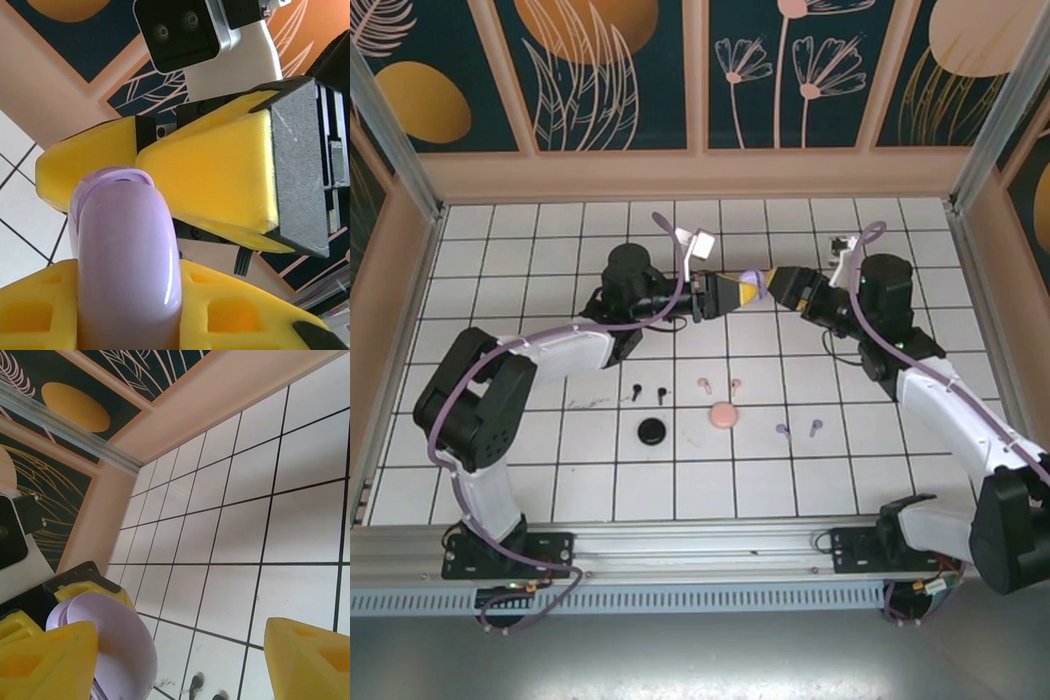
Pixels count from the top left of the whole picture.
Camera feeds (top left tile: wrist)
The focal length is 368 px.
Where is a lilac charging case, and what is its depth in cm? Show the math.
Pixel: (124, 265)
Edge pixels: (78, 272), (179, 263)
Size in the image = sqrt((179 - 78)**2 + (272 - 263)**2) = 101 px
Real size ~ 1.9 cm
Depth = focal length * real size / size in the image = 368 * 1.9 / 101 = 6.9 cm
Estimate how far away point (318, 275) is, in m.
0.722
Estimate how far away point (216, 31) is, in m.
0.166
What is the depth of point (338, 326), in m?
0.375
